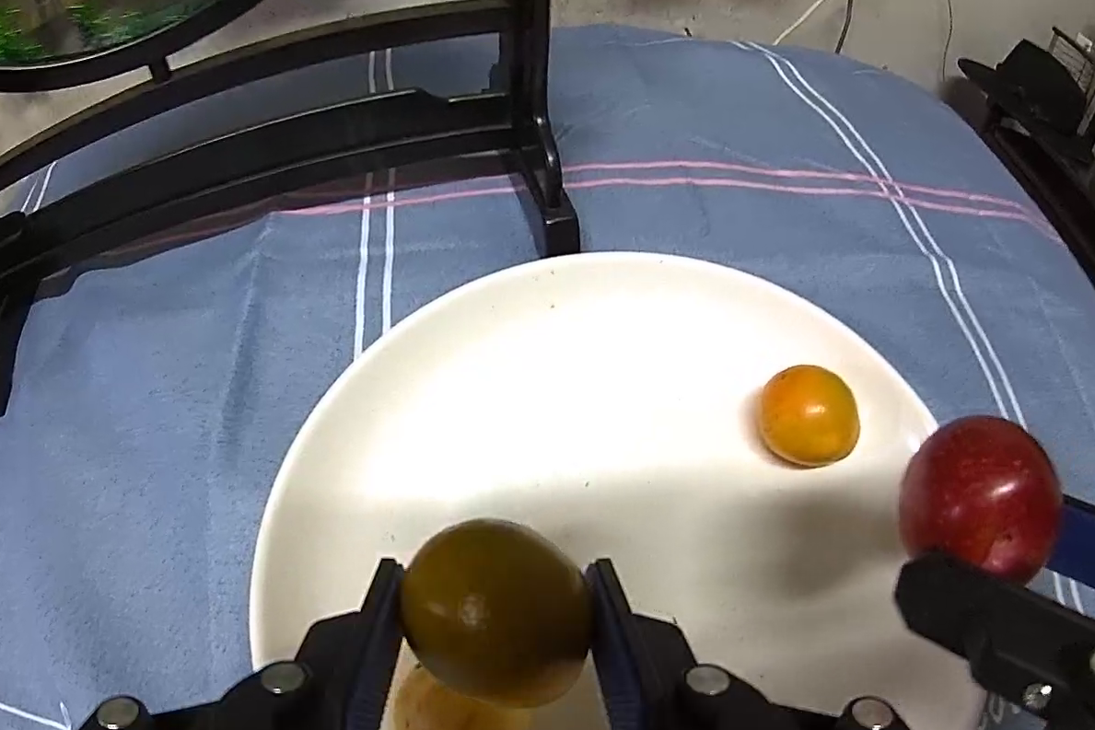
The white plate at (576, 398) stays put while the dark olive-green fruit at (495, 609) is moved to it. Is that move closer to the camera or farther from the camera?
farther

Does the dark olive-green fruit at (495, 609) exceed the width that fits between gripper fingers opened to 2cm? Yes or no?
yes

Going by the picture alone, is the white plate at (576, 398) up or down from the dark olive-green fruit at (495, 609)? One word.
up

